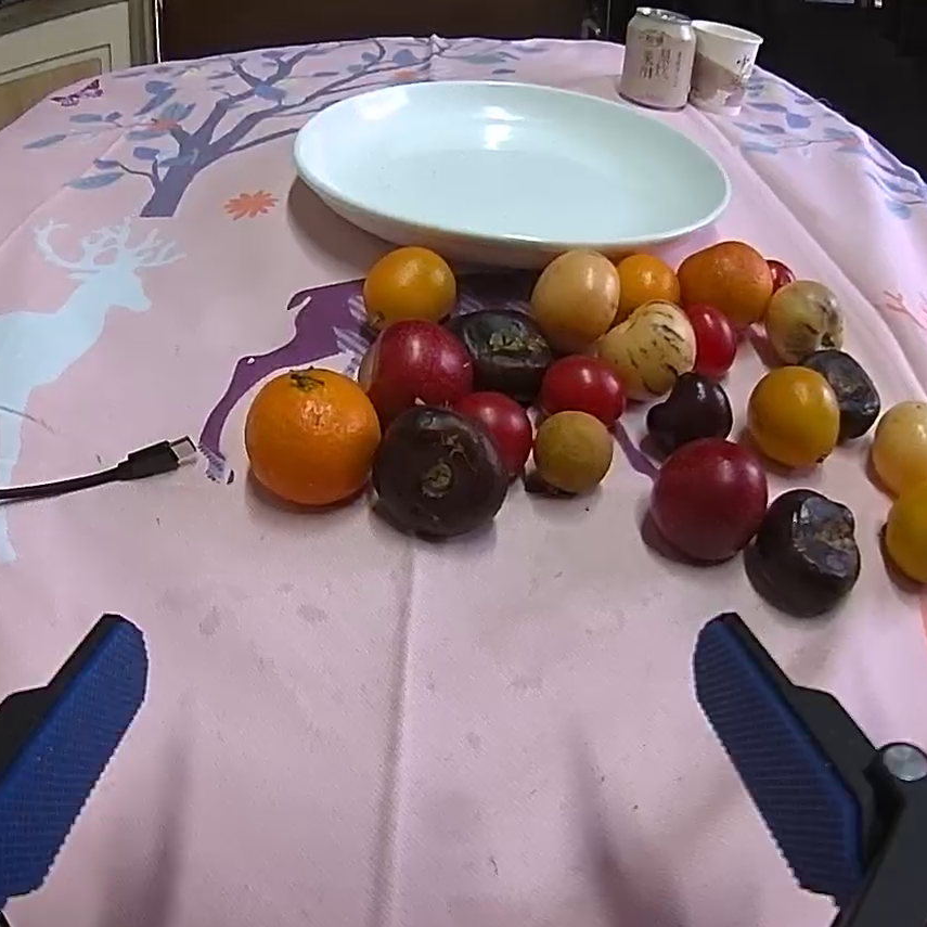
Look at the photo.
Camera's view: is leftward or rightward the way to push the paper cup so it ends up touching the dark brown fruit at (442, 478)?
leftward
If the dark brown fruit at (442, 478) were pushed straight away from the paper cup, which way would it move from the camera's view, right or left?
left
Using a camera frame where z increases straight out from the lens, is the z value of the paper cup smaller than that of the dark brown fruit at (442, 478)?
no
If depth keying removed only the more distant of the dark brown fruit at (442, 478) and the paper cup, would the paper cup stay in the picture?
no
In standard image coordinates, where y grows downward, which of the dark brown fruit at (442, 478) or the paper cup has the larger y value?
the dark brown fruit
